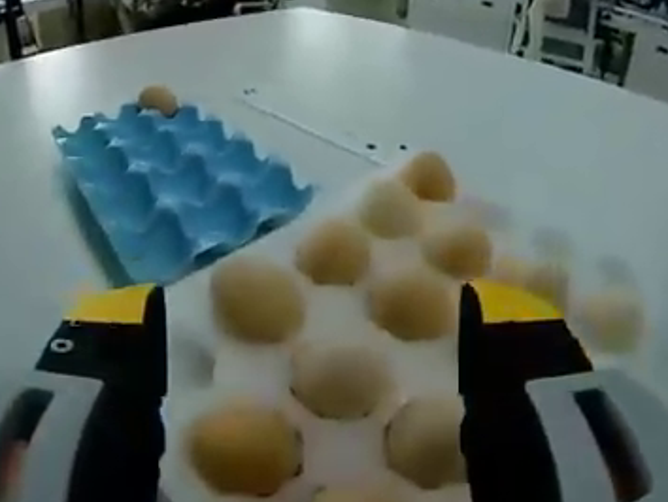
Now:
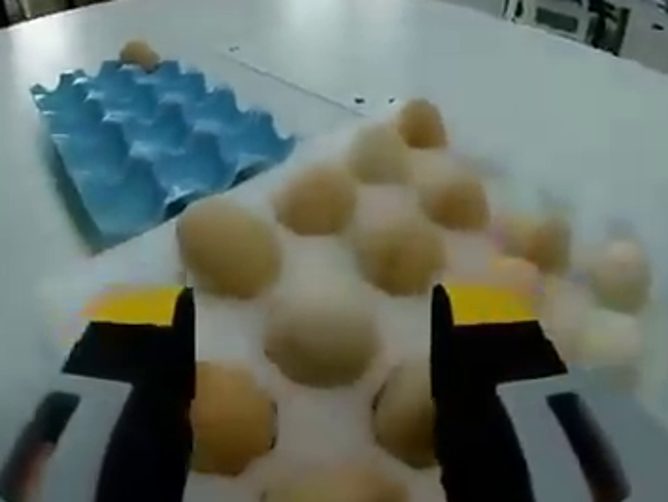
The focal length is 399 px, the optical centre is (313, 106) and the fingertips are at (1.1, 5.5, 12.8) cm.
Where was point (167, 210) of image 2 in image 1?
[194, 261]
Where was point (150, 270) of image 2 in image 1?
[183, 319]
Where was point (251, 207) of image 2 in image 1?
[274, 260]
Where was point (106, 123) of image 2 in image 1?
[131, 173]
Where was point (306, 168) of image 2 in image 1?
[324, 221]
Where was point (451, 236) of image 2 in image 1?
[458, 284]
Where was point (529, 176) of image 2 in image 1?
[530, 222]
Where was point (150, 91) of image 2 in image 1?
[170, 139]
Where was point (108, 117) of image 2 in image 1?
[133, 167]
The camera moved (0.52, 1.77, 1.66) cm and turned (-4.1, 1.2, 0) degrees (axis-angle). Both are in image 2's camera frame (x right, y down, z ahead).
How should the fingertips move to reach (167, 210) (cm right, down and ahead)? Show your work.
In image 1: (194, 261)
Lens distortion: large, but it has little effect on this depth
Without the rotation = (194, 261) rotated by (4.1, -1.2, 0) degrees = (188, 230)
Shift in x = 188 - 167 = 21 px
Pixels from centre = 188 - 313 = -125 px
Depth = (focal length * move right - pixels from centre * move ahead) / shift = (399 * 0.52 - (-125) * 1.66) / 21 = (207.48 - (-207.5)) / 21 = 414.98 / 21 = 19.8 cm
Right of the camera ~ -7.8 cm
Down from the camera ~ 5.6 cm
Offset = (right, down, depth) - fingertips = (-7.8, 5.6, 19.8) - (1.1, 5.5, 12.8) = (-8.9, 0.1, 7.0) cm
Would the fingertips close on that exact spot? no
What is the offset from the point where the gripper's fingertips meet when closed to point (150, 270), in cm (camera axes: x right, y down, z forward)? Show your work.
In image 1: (183, 319)
Lens distortion: large, but it has little effect on this depth
Without the rotation = (183, 319) rotated by (4.1, -1.2, 0) degrees = (178, 285)
Shift in x = 178 - 150 = 28 px
Pixels from centre = 178 - 313 = -135 px
Depth = (focal length * move right - pixels from centre * move ahead) / shift = (399 * 0.52 - (-135) * 1.66) / 28 = (207.48 - (-224.1)) / 28 = 431.58 / 28 = 15.4 cm
Right of the camera ~ -7.2 cm
Down from the camera ~ 7.2 cm
Offset = (right, down, depth) - fingertips = (-7.2, 7.2, 15.4) - (1.1, 5.5, 12.8) = (-8.3, 1.7, 2.6) cm
Would the fingertips close on that exact spot? no
